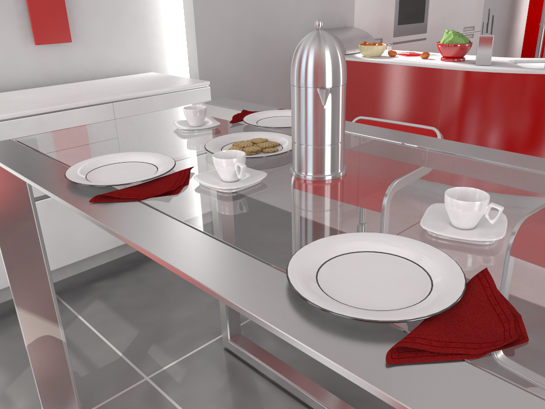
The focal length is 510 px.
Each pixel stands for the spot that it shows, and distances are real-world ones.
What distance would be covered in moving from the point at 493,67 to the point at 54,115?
2.51 meters

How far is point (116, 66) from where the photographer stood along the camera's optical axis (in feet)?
10.5

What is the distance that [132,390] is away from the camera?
6.17 ft

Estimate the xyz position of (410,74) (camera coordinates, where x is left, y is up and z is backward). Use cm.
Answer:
(-93, 87, -342)

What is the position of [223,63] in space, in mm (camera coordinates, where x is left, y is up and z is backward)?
(336, 964, -3515)

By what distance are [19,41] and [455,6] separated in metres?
4.40

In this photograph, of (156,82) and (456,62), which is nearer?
(156,82)

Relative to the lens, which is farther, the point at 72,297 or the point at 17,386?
the point at 72,297

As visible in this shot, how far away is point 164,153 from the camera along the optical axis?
46.1 inches

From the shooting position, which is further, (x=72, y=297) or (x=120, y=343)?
(x=72, y=297)

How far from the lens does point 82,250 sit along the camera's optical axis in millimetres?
2622

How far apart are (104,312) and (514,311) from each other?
6.89 feet

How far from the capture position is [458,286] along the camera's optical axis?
59cm

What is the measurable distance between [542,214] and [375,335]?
0.44m

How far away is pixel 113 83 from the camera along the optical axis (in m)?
2.90

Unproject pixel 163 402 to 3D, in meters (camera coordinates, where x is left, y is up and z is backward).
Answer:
(0.39, -0.70, -1.82)

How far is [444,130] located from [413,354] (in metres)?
3.09

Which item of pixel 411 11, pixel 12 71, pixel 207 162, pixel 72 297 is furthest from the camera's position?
pixel 411 11

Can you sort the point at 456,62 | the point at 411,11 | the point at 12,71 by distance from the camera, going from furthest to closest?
1. the point at 411,11
2. the point at 456,62
3. the point at 12,71

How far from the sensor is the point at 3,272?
7.79 ft

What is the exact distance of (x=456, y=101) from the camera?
325cm

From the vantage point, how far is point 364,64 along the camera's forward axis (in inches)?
144

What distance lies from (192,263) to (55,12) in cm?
265
